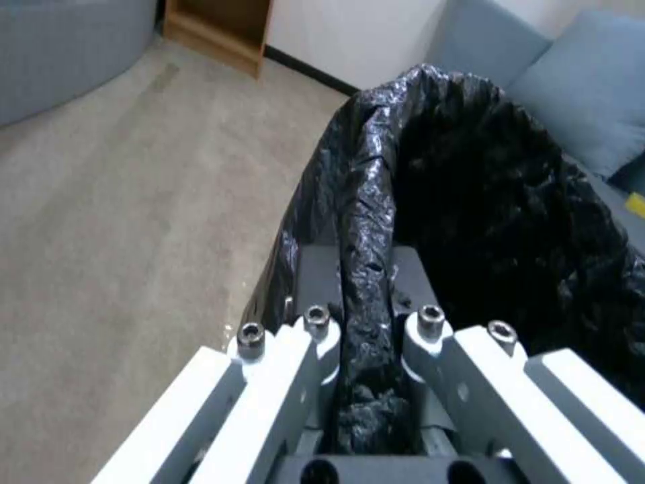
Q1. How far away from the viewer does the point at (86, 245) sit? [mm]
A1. The camera is 571 mm from the point at (86, 245).

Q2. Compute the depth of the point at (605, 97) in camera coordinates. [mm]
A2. The camera is 1232 mm from the point at (605, 97).

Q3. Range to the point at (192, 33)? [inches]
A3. Estimated at 52.9 in.

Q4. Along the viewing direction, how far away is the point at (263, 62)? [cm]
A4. Depth: 162.0 cm.

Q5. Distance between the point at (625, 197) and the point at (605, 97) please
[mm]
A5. approx 317 mm

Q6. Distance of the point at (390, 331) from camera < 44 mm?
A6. no

